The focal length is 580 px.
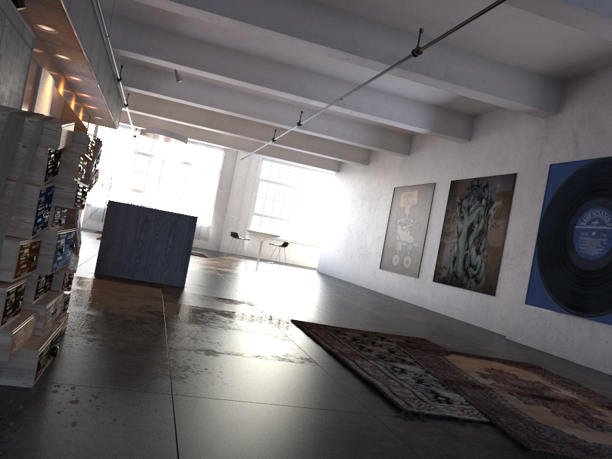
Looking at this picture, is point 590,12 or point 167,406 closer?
point 167,406

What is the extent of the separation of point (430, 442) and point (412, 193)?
1107 centimetres

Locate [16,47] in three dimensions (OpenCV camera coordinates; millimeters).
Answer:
(-2160, -1359, 4459)

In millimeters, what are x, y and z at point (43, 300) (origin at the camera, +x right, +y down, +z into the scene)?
(-1388, 379, 3132)

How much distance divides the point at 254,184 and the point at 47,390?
19364mm

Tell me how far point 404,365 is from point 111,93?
28.8ft

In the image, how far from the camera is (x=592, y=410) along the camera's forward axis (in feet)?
13.8

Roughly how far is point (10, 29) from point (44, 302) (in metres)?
2.25

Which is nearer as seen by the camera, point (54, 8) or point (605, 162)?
point (54, 8)

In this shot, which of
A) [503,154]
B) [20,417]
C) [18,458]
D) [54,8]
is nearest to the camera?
[18,458]

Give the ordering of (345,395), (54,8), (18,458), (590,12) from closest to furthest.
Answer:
(18,458) → (345,395) → (590,12) → (54,8)

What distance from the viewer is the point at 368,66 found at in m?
8.12

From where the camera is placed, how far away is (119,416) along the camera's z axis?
8.21 feet

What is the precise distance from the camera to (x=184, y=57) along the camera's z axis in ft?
32.9

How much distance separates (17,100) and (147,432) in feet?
11.3

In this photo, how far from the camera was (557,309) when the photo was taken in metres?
7.76

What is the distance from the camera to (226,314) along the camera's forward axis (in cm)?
603

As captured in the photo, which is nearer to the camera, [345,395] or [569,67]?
[345,395]

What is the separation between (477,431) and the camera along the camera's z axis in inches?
127

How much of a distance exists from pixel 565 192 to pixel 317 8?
14.0 ft

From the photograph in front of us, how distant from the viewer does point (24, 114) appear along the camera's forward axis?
2.82 meters

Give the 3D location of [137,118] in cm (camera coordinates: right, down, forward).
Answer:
(-517, -340, 1816)

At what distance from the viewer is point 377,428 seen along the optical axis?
2965 millimetres
